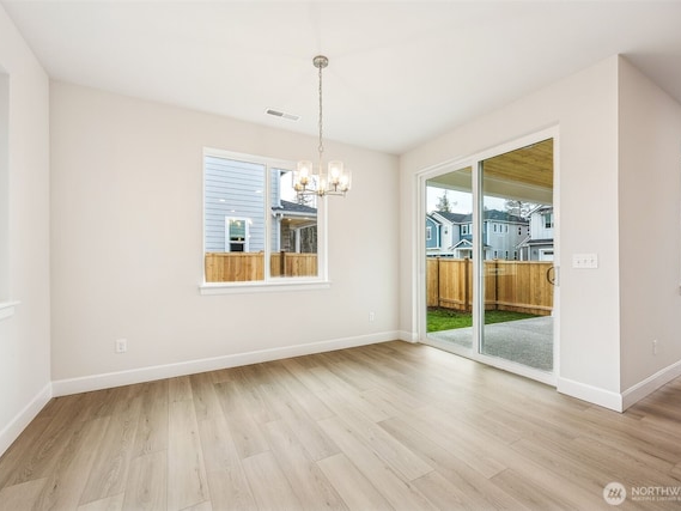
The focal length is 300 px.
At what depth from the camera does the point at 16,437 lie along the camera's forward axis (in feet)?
6.45

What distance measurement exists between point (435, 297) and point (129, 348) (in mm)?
3746

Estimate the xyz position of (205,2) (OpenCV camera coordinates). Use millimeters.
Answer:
(-847, -1574, 1862)

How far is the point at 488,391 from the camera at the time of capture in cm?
279

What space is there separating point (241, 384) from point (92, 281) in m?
1.67

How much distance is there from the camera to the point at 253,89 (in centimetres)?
281

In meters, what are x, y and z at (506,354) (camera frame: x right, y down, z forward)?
(1.83, 1.10, 3.42)

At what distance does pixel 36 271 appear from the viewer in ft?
7.58

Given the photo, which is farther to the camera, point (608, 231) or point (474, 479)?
point (608, 231)

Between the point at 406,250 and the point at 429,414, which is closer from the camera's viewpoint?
the point at 429,414

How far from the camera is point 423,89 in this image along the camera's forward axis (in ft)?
9.47

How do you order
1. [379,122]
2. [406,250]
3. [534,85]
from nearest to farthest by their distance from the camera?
[534,85], [379,122], [406,250]

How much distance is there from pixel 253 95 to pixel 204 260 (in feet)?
5.79

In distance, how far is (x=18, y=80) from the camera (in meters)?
2.06

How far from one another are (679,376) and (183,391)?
4.82 meters

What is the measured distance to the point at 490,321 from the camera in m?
3.58

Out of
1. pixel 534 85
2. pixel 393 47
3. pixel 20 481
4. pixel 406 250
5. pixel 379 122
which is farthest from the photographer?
pixel 406 250

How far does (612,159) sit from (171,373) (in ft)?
14.4

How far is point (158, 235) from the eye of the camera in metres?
3.00

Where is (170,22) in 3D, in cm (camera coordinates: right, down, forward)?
(-115, -157, 201)

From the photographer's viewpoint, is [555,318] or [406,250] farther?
[406,250]

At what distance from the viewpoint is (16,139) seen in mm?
2026

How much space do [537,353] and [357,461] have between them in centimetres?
242
